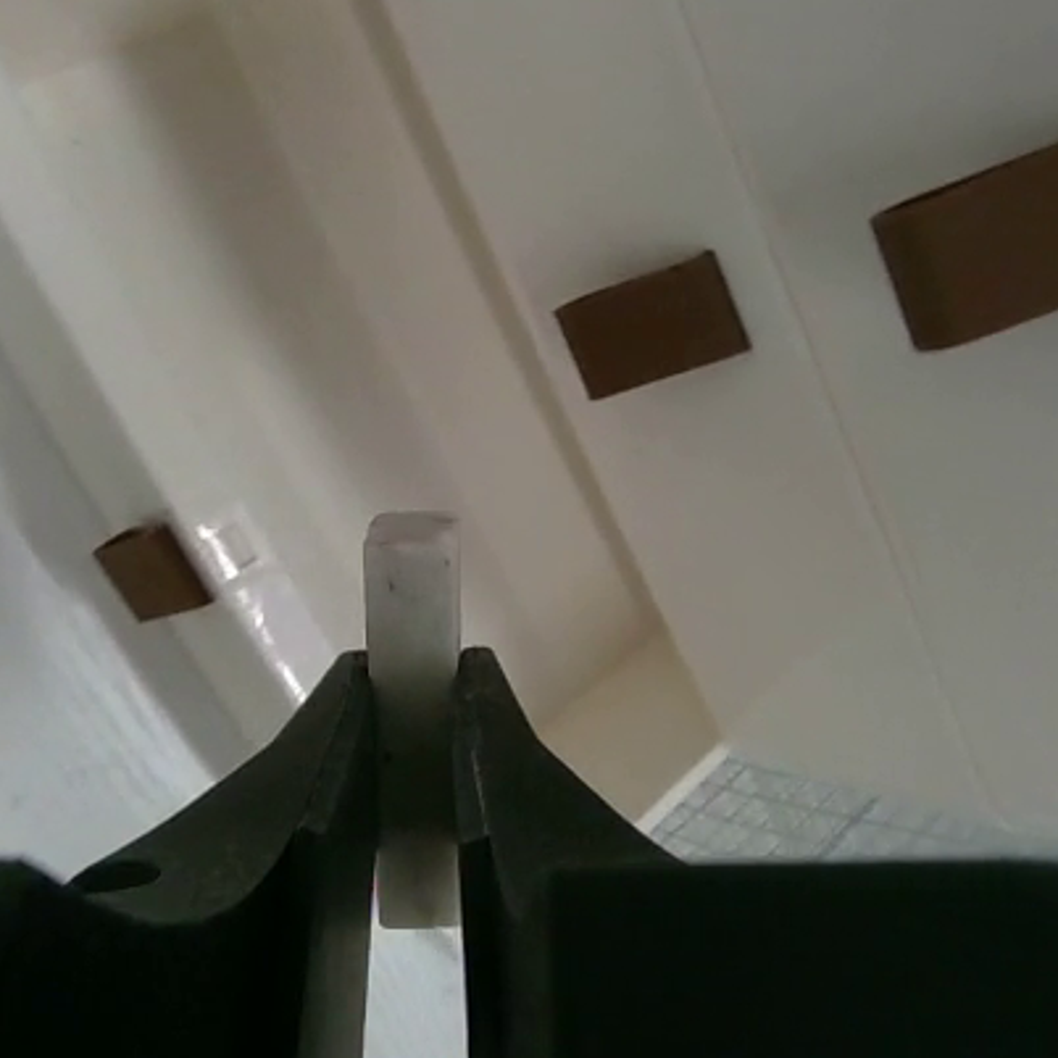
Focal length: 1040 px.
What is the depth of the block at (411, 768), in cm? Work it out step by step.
Physical size ≈ 5.5 cm
Edge pixels: (411, 511), (411, 927)
Size in pixels = 927 − 511 = 416 px
Depth = focal length × physical size / size in pixels = 1040 × 5.5 / 416 = 13.8 cm
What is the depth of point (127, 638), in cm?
27.7
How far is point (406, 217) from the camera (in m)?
0.300
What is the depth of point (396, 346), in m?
0.302
